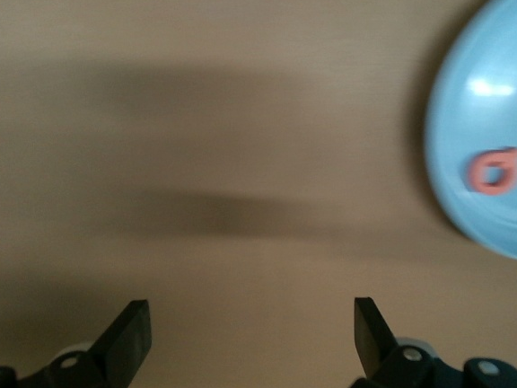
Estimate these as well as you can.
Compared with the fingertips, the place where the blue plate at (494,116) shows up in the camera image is higher.
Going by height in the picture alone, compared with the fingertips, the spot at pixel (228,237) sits higher.
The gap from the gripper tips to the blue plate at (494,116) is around 20 cm.
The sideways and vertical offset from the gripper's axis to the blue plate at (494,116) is 16 cm right and 9 cm up.
